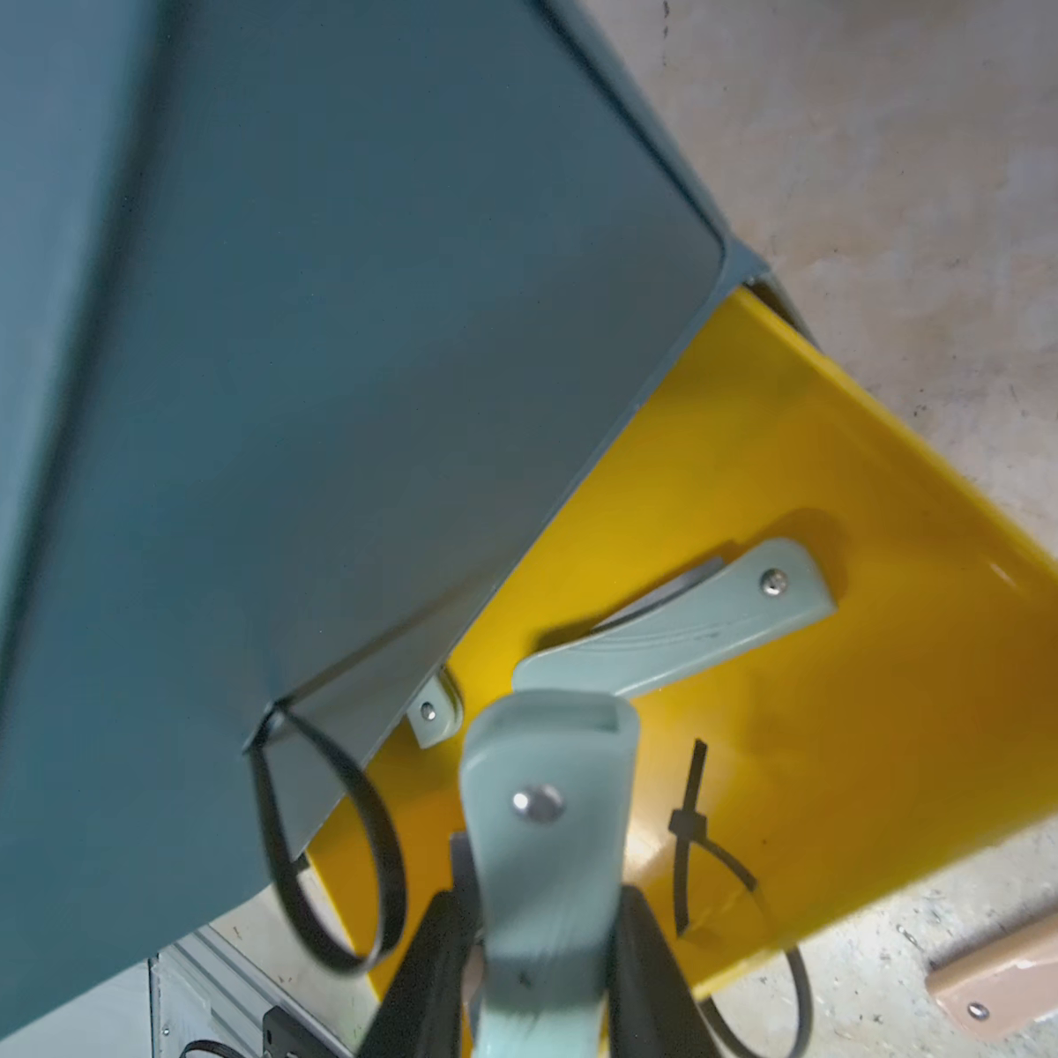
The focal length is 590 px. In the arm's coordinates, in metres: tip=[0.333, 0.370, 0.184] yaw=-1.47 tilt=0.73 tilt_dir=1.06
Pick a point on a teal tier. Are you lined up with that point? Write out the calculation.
Teal tier: at (412, 353)
Spot straight below the gripper: (545, 894)
Offset right in the picture ≈ 0.008 m (as if seen from straight overhead; perspective puts the point's pixel left of the landing spot)
Offset up in the picture ≈ 0.071 m
Picture right, in the arm's axes = (cos(yaw), sin(yaw)) = (cos(-1.47), sin(-1.47)) = (0.101, -0.995)
Picture up, in the arm's axes = (-sin(yaw), cos(yaw)) = (0.995, 0.101)
Move = offset right × picture right + offset up × picture up = 0.008 × (0.101, -0.995) + 0.071 × (0.995, 0.101) = (0.071, -0.001) m
Goal = tip + move = (0.333, 0.370) + (0.071, -0.001) = (0.404, 0.369) m
Distance to move = √(0.071² + (-0.001)²) = 0.071 m
Lined up (within 0.02 m)? 0.071 ≥ 0.02, so no
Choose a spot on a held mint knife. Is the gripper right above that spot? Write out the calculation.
Held mint knife: at (542, 808)
Spot straight below the gripper: (545, 894)
Offset right in the picture ≈ 0.009 m
Offset up in the picture ≈ 0.021 m
Picture right, in the arm's axes = (cos(yaw), sin(yaw)) = (cos(-1.47), sin(-1.47)) = (0.101, -0.995)
Picture up, in the arm's axes = (-sin(yaw), cos(yaw)) = (0.995, 0.101)
Move = offset right × picture right + offset up × picture up = 0.009 × (0.101, -0.995) + 0.021 × (0.995, 0.101) = (0.022, -0.007) m
Goal = tip + move = (0.333, 0.370) + (0.022, -0.007) = (0.355, 0.363) m
Distance to move = √(0.022² + (-0.007)²) = 0.023 m
Lined up (within 0.02 m)? 0.023 ≥ 0.02, so no
